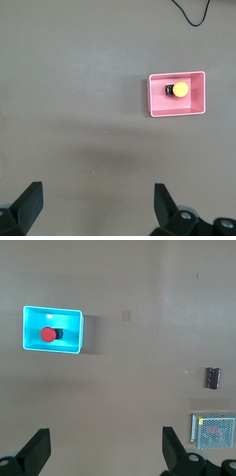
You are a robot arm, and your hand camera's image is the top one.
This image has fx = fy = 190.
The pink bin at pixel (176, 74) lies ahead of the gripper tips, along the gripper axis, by 35.9 cm.
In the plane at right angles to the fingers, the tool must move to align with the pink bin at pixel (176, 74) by 18.5 cm right and 13.6 cm up.
